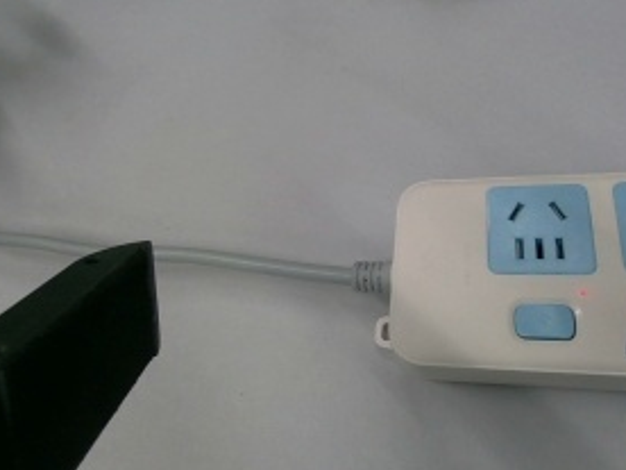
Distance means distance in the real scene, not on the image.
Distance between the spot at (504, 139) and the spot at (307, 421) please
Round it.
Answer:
approx. 0.14 m
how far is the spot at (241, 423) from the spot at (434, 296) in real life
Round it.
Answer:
approx. 0.09 m
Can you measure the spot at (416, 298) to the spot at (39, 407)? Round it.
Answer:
approx. 0.12 m
